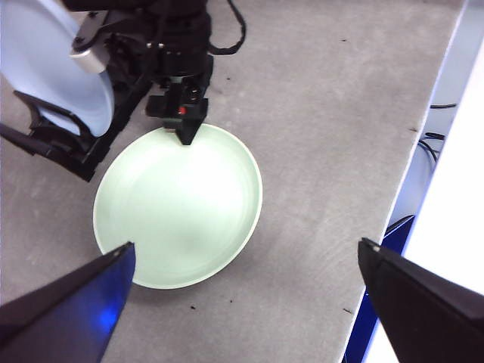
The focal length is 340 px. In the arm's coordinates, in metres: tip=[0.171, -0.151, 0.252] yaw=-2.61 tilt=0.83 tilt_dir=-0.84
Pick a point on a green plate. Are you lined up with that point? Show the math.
Green plate: pixel (178, 208)
Where the gripper would land if it went straight down: (299, 311)
Offset right in the picture ≈ -0.136 m
Offset up in the picture ≈ 0.118 m
Picture right, in the arm's axes = (cos(yaw), sin(yaw)) = (cos(-2.61), sin(-2.61)) = (-0.862, -0.507)
Picture up, in the arm's axes = (-sin(yaw), cos(yaw)) = (0.507, -0.862)
Move = offset right · picture right + offset up · picture up = -0.136 · (-0.862, -0.507) + 0.118 · (0.507, -0.862) = (0.177, -0.033) m
Target = tip + move = (0.171, -0.151) + (0.177, -0.033) = (0.348, -0.184) m
Length of the move = √(0.177² + (-0.033)²) = 0.180 m
Lined up (within 0.02 m)? 0.180 ≥ 0.02, so no
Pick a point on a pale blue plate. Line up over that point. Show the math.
Pale blue plate: pixel (53, 63)
Where the gripper would land if it went straight down: (299, 311)
Offset right in the picture ≈ -0.275 m
Offset up in the picture ≈ 0.285 m
Picture right, in the arm's axes = (cos(yaw), sin(yaw)) = (cos(-2.61), sin(-2.61)) = (-0.862, -0.507)
Picture up, in the arm's axes = (-sin(yaw), cos(yaw)) = (0.507, -0.862)
Move = offset right · picture right + offset up · picture up = -0.275 · (-0.862, -0.507) + 0.285 · (0.507, -0.862) = (0.382, -0.106) m
Target = tip + move = (0.171, -0.151) + (0.382, -0.106) = (0.553, -0.257) m
Length of the move = √(0.382² + (-0.106)²) = 0.396 m
Lined up to begin with (within 0.02 m)? 0.396 ≥ 0.02, so no
